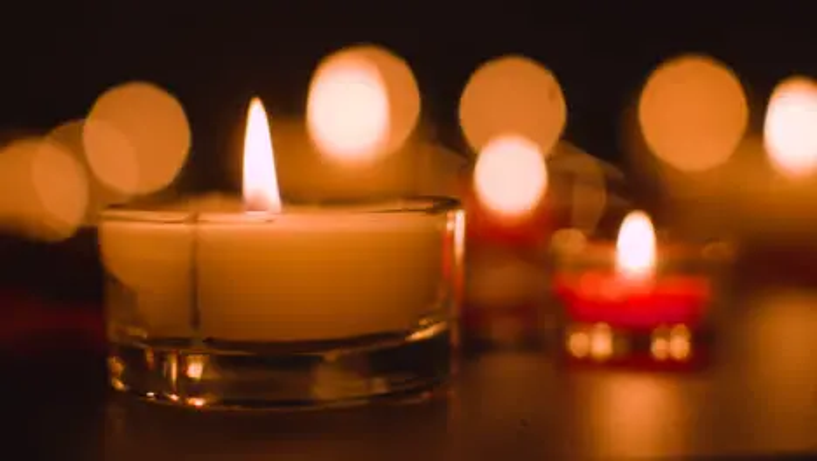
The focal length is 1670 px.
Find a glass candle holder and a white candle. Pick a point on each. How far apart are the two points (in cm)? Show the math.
Glass candle holder: pixel (281, 302), depth ≈ 23.3 cm
White candle: pixel (281, 264), depth ≈ 23.4 cm
Gap in the image plane ≈ 0.5 cm
Depth gap = 23.4 − 23.3 = 0.1 cm
Straight-line distance = √(gap in the image plane² + depth gap²) = √(0.5² + 0.1²) = 0.5 cm
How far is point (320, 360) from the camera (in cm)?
23.2
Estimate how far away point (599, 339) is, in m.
0.29
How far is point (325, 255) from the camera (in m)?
0.23
